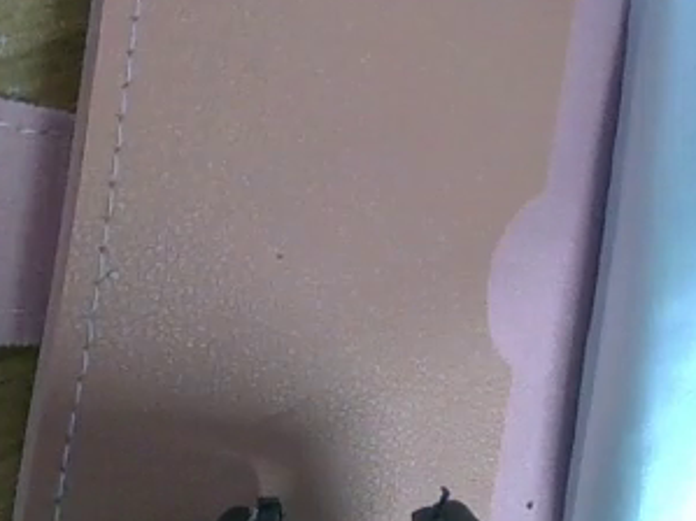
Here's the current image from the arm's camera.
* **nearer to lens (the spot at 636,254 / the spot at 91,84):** the spot at 91,84
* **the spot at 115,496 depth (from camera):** 0.09 meters
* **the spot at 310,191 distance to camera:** 0.10 meters
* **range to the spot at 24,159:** 0.08 meters
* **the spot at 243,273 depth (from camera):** 0.09 meters
